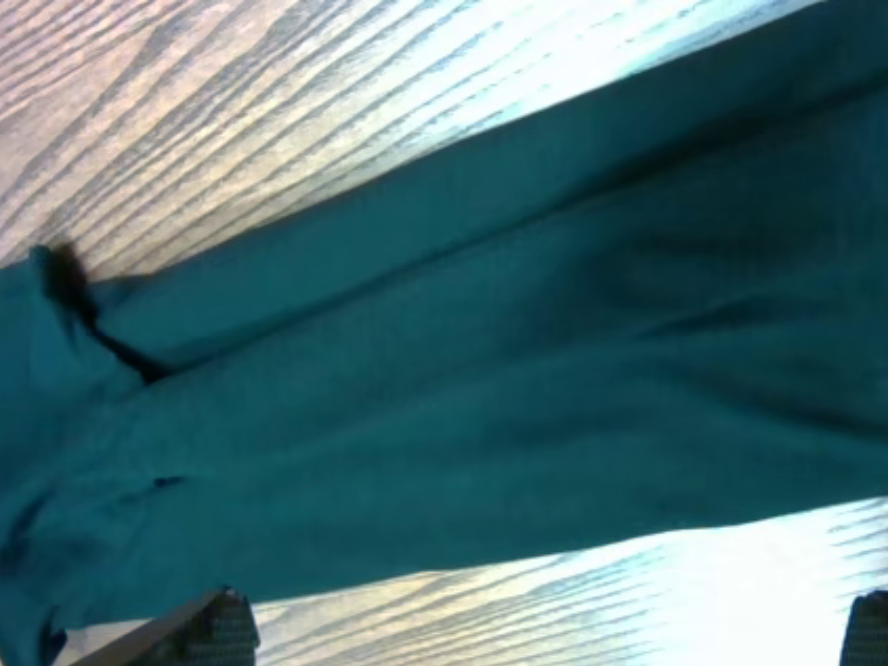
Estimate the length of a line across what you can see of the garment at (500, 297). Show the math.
Physical size ≈ 19.3 cm
Opposite edges: (468, 140), (553, 551)
Apparent size = sqrt((553 - 468)^2 + (551 - 140)^2) = 420 px
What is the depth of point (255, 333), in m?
0.311
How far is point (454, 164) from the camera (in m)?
0.264
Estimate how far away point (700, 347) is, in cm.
27.7
